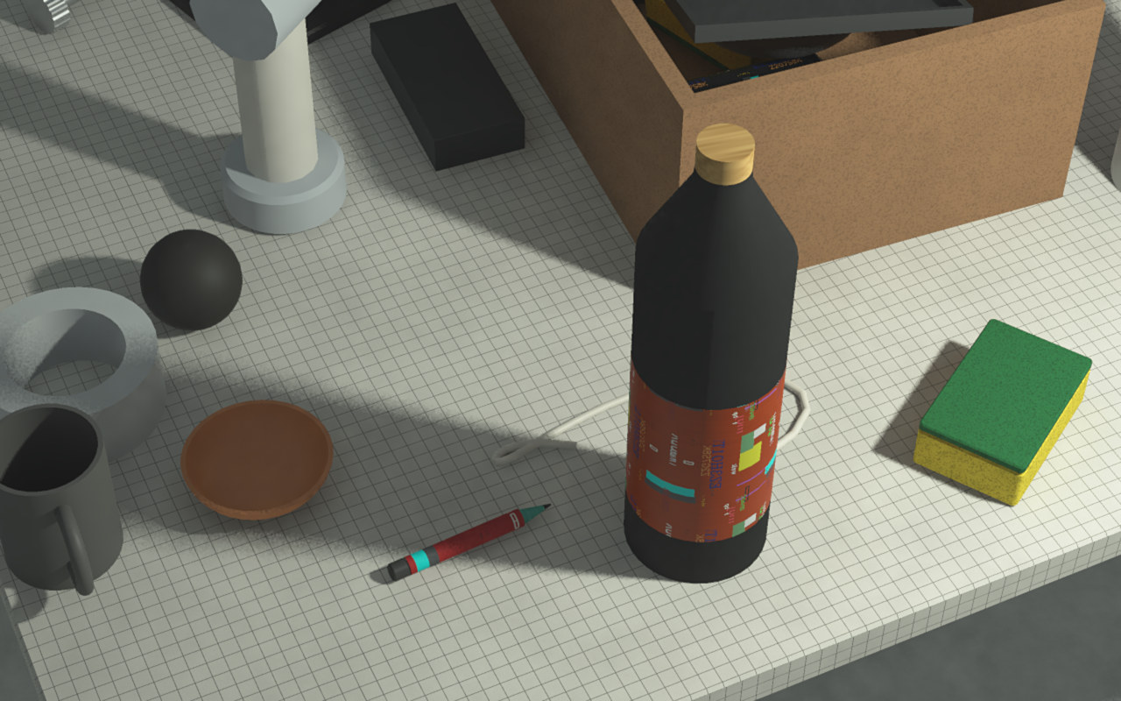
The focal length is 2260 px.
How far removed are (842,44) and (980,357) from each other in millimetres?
364

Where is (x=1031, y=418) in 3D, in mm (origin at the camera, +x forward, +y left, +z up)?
(1396, -291, -42)

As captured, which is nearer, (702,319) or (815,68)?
(702,319)

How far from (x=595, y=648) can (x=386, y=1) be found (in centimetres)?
62.7

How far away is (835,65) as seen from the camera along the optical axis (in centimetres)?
142.3

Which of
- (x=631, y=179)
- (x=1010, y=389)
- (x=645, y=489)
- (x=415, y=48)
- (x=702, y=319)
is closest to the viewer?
(x=702, y=319)

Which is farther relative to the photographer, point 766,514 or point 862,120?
point 862,120

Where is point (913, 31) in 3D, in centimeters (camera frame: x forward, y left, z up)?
(171.5, -26.8, 24.3)

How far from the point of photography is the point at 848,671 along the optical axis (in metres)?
2.079

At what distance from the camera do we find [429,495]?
1399mm

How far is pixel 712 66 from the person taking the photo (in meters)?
1.685

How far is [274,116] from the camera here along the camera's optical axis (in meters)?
1.502

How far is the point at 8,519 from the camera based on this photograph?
1.305 metres

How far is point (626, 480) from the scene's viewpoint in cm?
134.2

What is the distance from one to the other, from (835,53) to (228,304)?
0.518 meters

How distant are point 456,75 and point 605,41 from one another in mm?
168

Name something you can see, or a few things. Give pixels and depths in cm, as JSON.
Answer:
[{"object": "mug", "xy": [65, 517], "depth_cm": 128.5}, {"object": "sponge", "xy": [1002, 411], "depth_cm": 139.9}]

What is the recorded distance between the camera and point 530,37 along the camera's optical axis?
5.466ft
